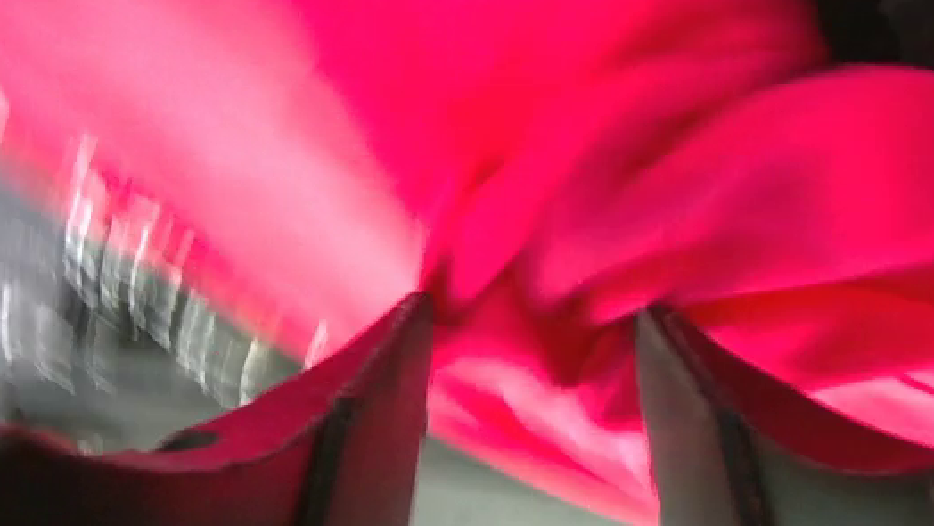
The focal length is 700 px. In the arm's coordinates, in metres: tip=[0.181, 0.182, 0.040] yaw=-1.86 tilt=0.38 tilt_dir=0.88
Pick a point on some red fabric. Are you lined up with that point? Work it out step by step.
Red fabric: at (464, 41)
Going straight down, the gripper lands at: (531, 310)
Error right in the picture ≈ -0.024 m
Error up in the picture ≈ 0.045 m
Picture right, in the arm's axes = (cos(yaw), sin(yaw)) = (cos(-1.86), sin(-1.86)) = (-0.285, -0.958)
Picture up, in the arm's axes = (-sin(yaw), cos(yaw)) = (0.958, -0.285)
Move = error right × picture right + error up × picture up = -0.024 × (-0.285, -0.958) + 0.045 × (0.958, -0.285) = (0.050, 0.010) m
Target = tip + move = (0.181, 0.182) + (0.050, 0.010) = (0.231, 0.192) m
Length of the move = √(0.050² + 0.010²) = 0.051 m
Lined up (within 0.02 m)? 0.051 ≥ 0.02, so no
